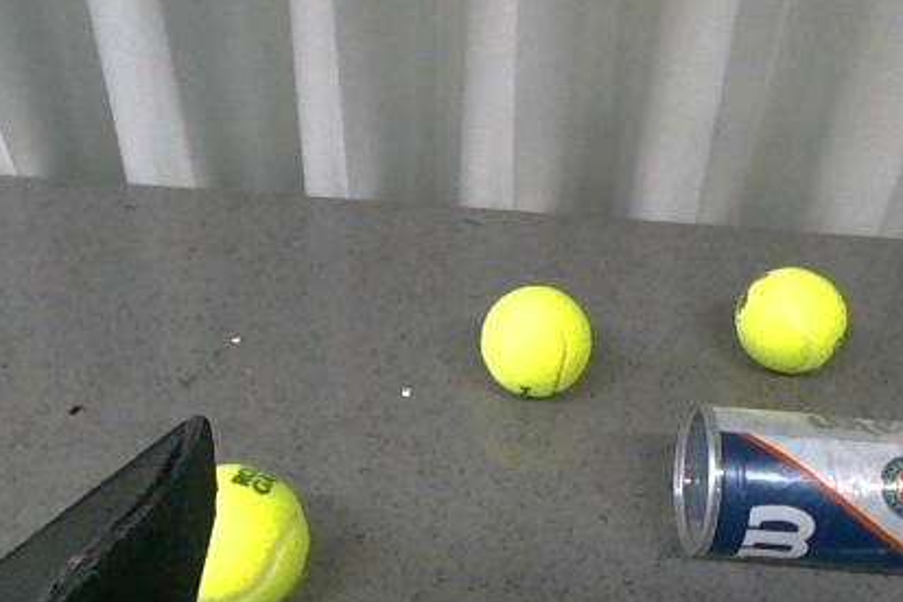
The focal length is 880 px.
The gripper is lined up with the can once it moves 122 millimeters right and 207 millimeters down.
